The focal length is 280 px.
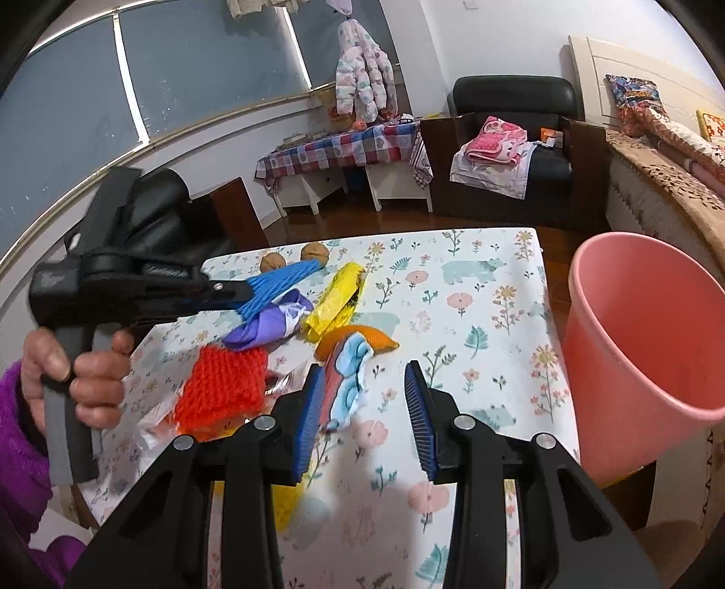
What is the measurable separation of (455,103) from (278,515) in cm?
198.8

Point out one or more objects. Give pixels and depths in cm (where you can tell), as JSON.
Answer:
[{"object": "pink bin", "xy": [644, 354]}, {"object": "red foam net", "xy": [224, 385]}, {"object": "yellow wrapper", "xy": [335, 304], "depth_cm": 25.5}, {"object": "purple sleeve", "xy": [18, 453]}, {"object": "yellow foam net", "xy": [290, 503]}, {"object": "purple wrapper", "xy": [272, 324], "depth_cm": 22.8}]

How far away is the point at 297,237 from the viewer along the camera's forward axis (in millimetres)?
1763

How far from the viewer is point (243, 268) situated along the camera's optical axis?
0.400 meters

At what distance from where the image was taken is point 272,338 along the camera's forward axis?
22.7 cm

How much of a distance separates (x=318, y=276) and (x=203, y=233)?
1.103 m

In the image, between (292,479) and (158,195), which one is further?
(158,195)

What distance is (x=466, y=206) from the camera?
4.332ft

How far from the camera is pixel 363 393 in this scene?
196mm

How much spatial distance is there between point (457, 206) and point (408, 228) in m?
0.292

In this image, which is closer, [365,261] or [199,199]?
[365,261]

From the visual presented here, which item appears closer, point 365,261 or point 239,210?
point 365,261

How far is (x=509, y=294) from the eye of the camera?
0.228m

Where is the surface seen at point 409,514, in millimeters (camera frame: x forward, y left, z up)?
(120, -25, -120)

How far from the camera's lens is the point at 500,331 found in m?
0.202

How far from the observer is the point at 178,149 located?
1.280 m

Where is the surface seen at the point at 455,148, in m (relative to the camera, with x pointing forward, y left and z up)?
(1.148, -0.438, 0.715)

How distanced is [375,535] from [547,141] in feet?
5.266
